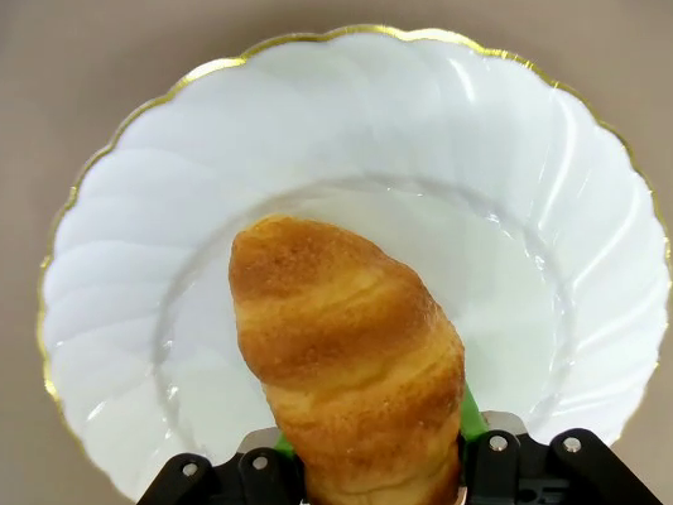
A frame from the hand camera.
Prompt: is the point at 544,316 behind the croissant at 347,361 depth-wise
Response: Yes

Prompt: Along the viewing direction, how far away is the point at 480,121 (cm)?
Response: Roughly 11.1cm from the viewpoint.

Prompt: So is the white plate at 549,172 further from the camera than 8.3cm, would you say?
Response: Yes

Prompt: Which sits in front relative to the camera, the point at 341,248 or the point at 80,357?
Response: The point at 341,248, by the look of it.

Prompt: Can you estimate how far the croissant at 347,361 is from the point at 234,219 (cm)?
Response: About 5.0cm apart.

